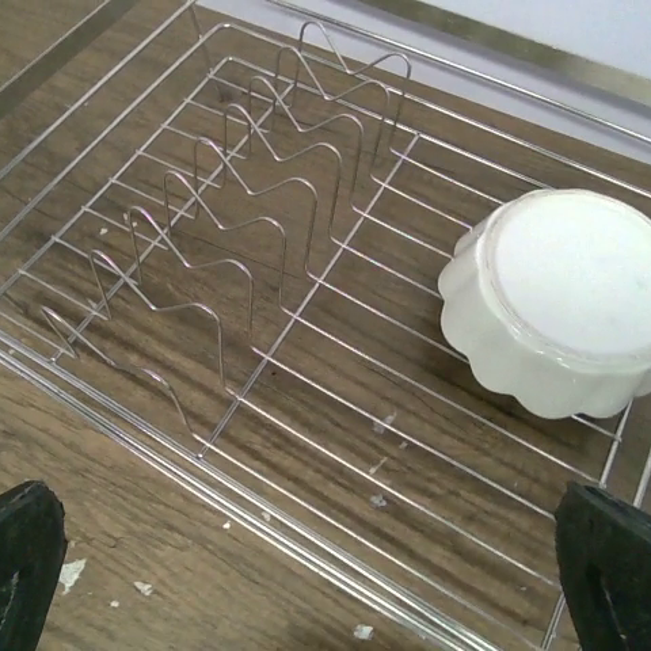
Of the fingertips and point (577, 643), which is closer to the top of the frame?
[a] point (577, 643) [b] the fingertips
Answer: [b]
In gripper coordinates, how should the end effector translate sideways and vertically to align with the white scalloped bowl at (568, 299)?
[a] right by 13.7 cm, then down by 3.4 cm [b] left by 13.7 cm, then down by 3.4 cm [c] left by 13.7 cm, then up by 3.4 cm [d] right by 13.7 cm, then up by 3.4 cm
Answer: [a]
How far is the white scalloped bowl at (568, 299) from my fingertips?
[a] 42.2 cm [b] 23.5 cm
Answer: [b]
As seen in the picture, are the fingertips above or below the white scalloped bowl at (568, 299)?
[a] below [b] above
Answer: [a]
